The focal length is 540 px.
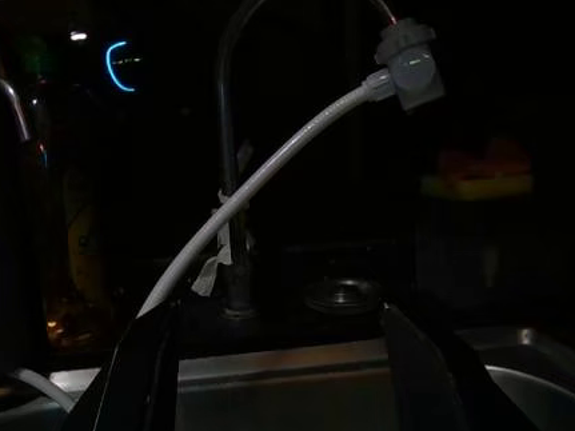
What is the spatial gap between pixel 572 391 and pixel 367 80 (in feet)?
0.883

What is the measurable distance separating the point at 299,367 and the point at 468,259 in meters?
0.183

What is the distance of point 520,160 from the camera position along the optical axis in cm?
49.9

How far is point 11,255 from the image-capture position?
413 mm

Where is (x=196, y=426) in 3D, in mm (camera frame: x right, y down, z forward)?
(-74, 171, 431)

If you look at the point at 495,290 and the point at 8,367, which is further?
the point at 495,290

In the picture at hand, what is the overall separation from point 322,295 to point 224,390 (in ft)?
0.454

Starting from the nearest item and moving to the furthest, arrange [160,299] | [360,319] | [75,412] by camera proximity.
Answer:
[75,412] < [160,299] < [360,319]

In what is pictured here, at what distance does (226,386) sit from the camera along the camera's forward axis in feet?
1.432

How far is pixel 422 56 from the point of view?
38.3cm

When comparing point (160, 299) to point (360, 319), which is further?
point (360, 319)

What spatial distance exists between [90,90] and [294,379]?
325 mm

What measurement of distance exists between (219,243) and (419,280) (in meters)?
0.203

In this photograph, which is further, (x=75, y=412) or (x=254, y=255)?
(x=254, y=255)

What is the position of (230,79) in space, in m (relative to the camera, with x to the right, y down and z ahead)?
(-0.049, -0.116, 0.462)

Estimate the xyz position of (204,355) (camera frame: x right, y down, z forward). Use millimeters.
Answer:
(-70, 117, 450)

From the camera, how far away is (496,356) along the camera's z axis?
1.482 feet

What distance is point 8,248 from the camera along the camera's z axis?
0.411 meters

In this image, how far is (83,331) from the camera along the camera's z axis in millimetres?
468

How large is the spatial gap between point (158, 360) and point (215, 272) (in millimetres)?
405

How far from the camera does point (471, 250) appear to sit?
498 millimetres

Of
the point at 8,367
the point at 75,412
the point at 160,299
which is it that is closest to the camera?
the point at 75,412

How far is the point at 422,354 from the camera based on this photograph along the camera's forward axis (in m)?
0.092
